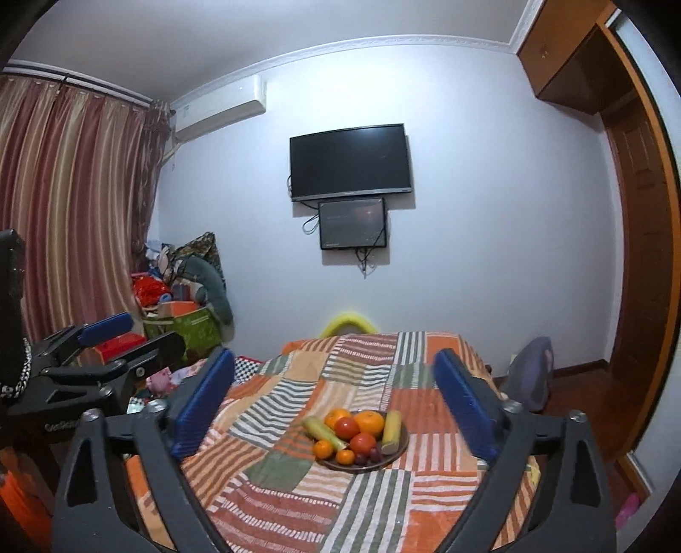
Quick one: point (324, 72) or point (206, 203), which is farther out from the camera?
Point (206, 203)
Quick one: point (351, 224) or point (239, 300), which is farther out from the camera?
Point (239, 300)
Quick check: how far is point (250, 73) from point (239, 300)?
1.82m
Quick sanity check: point (303, 224) more than 0.93m out from the camera? True or false?
True
